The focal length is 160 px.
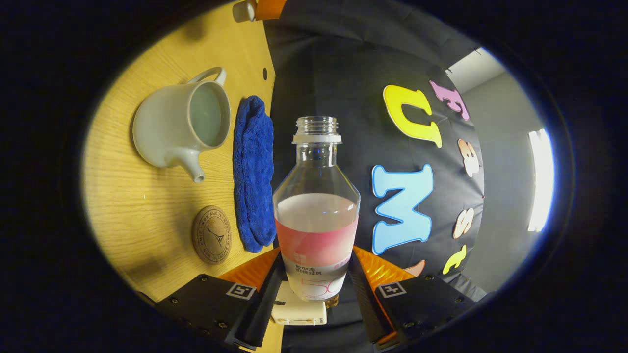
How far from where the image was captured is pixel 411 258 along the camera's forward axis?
1.648ft

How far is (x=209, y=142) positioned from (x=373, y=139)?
53.7 cm

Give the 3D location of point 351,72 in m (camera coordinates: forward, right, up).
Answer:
(0.535, 0.163, 0.557)

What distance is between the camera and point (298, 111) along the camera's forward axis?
53.6 centimetres

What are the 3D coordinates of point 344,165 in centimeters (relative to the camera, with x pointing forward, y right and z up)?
(51.4, 9.7, 5.6)

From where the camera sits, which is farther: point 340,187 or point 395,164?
point 395,164

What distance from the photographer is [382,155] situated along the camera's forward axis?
0.52 metres

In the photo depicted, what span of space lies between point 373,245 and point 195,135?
58.6cm

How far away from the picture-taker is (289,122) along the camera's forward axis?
531mm

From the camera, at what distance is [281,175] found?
0.51 m

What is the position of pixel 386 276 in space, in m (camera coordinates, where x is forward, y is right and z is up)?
(0.075, 0.046, -0.070)

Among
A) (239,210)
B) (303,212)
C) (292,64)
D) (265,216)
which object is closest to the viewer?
(303,212)

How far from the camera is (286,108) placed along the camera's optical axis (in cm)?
53.8

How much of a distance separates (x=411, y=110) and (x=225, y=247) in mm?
832

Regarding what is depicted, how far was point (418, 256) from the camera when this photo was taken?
1.659 feet

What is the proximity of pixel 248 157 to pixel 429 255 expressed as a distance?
0.83m

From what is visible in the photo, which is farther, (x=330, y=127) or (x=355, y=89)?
(x=355, y=89)

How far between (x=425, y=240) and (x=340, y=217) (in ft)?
2.26

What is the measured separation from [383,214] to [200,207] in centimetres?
52.5

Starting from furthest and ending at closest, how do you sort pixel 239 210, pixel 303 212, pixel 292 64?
pixel 292 64
pixel 239 210
pixel 303 212

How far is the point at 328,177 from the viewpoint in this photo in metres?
0.09

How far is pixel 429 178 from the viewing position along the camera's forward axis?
0.53m

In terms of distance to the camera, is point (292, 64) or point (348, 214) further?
point (292, 64)
